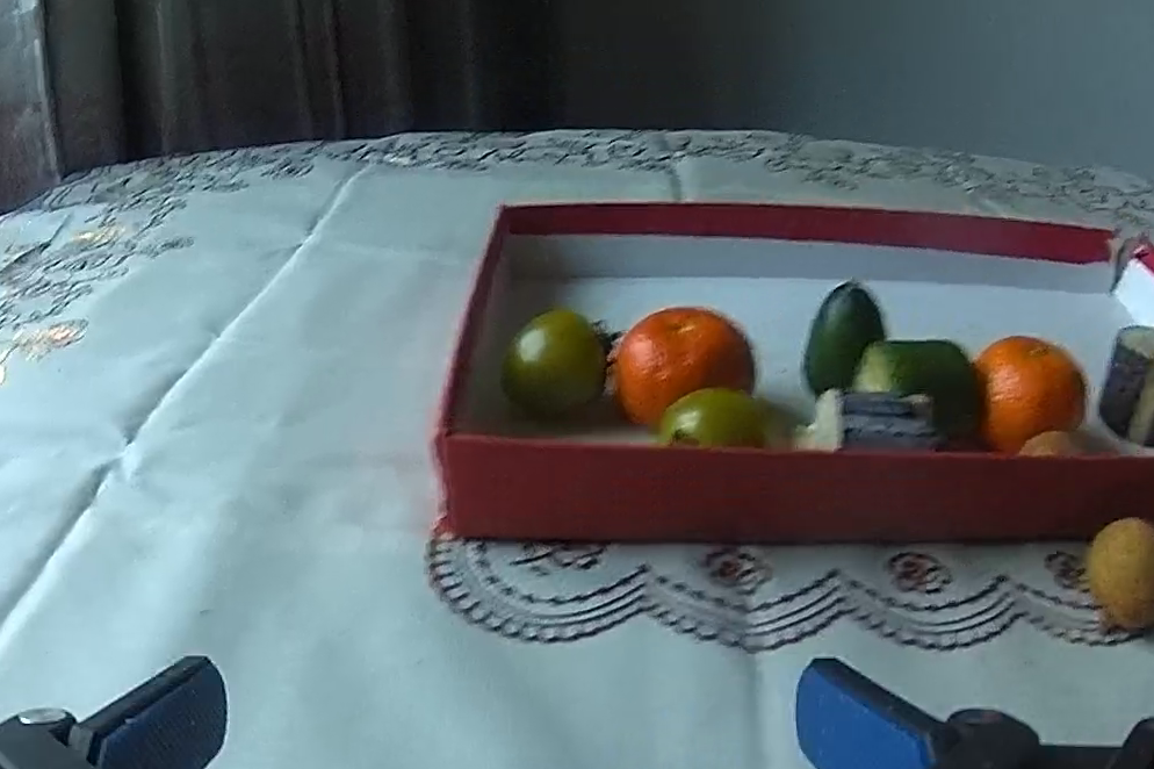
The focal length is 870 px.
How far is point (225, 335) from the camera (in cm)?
35.0
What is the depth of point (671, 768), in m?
0.175
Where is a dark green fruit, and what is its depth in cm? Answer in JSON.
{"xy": [849, 323], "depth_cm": 27.2}
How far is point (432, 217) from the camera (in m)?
0.454
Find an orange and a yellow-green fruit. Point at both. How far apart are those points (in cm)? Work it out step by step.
Orange: pixel (687, 349), depth ≈ 25.7 cm
Yellow-green fruit: pixel (1126, 563), depth ≈ 18.5 cm
Offset in the image plane ≈ 12.4 cm
Depth offset = 25.7 − 18.5 = 7.2 cm
Distance = √(offset in the image plane² + depth offset²) = √(12.4² + 7.2²) = 14.3 cm
